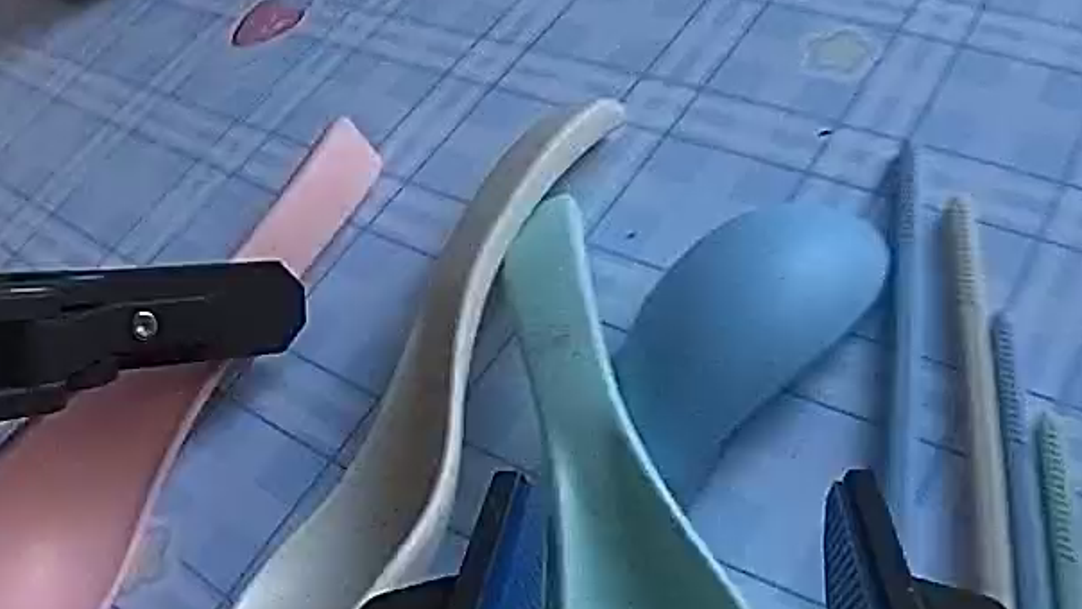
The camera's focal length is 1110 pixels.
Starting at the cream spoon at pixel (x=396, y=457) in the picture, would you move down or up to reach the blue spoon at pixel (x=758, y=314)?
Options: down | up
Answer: up
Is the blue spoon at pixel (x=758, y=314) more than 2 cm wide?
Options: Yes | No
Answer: Yes
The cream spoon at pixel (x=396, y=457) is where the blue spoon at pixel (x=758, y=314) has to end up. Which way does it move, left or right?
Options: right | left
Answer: left
